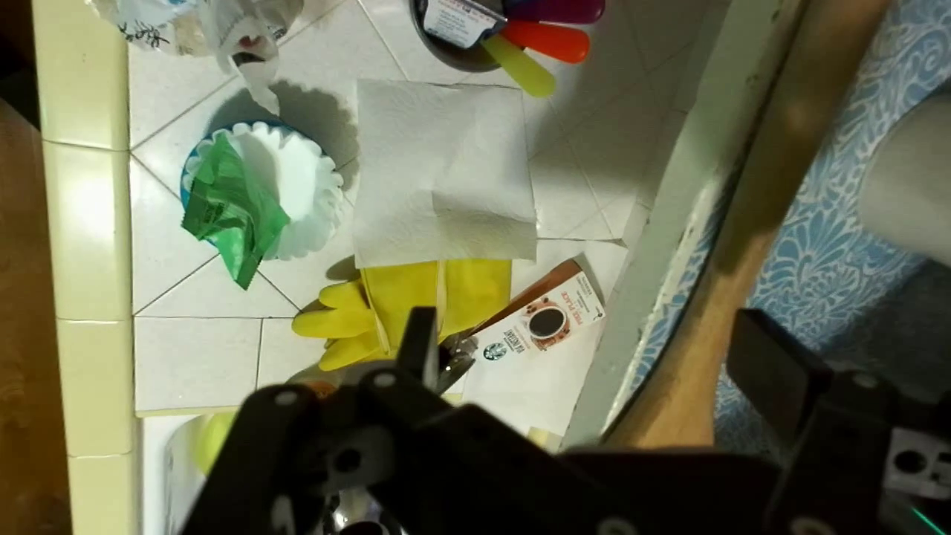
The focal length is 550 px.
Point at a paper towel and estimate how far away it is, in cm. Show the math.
Position in the image: (443, 209)
Edges: (437, 86), (446, 259)
Span in pixels = sqrt((446 - 437)^2 + (259 - 86)^2) = 173 px
Actual span ≈ 15.9 cm
Distance from the camera = focal length * actual span / span in pixels = 550 * 15.9 / 173 = 50.5 cm
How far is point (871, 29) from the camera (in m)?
0.157
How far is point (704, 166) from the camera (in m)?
0.182
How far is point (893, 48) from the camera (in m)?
0.182
